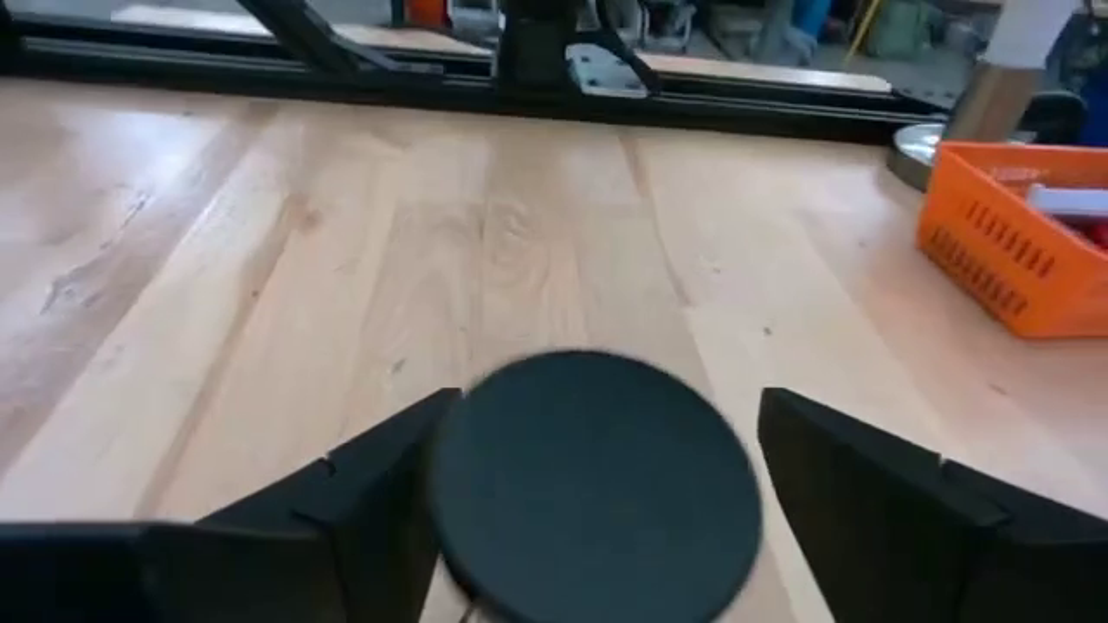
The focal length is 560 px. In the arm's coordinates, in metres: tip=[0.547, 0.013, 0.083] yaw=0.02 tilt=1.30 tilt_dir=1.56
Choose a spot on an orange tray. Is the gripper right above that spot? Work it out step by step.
Orange tray: pixel (1029, 267)
Spot straight below the gripper: (571, 610)
Offset right in the picture ≈ 0.215 m
Offset up in the picture ≈ 0.146 m
Picture right, in the arm's axes = (cos(yaw), sin(yaw)) = (cos(0.02), sin(0.02)) = (1.000, 0.020)
Picture up, in the arm's axes = (-sin(yaw), cos(yaw)) = (-0.020, 1.000)
Move = offset right × picture right + offset up × picture up = 0.215 × (1.000, 0.020) + 0.146 × (-0.020, 1.000) = (0.212, 0.150) m
New position = tip + move = (0.547, 0.013) + (0.212, 0.150) = (0.759, 0.163) m
Distance to move = √(0.212² + 0.150²) = 0.260 m
Lined up (within 0.02 m)? 0.260 ≥ 0.02, so no
